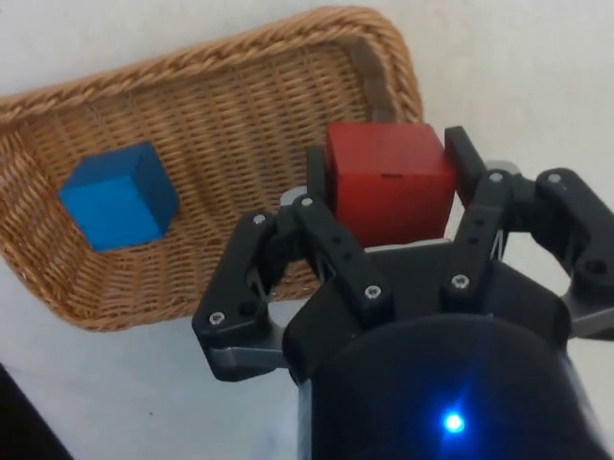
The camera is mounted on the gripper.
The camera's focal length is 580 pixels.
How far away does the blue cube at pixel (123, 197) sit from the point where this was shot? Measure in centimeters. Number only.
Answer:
36.4
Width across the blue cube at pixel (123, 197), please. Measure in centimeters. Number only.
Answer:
6.7
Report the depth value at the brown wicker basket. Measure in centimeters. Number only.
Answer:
39.0
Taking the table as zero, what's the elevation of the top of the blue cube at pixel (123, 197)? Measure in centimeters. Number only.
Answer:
7.0
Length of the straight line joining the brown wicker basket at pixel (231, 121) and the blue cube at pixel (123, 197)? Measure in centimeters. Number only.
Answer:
8.7
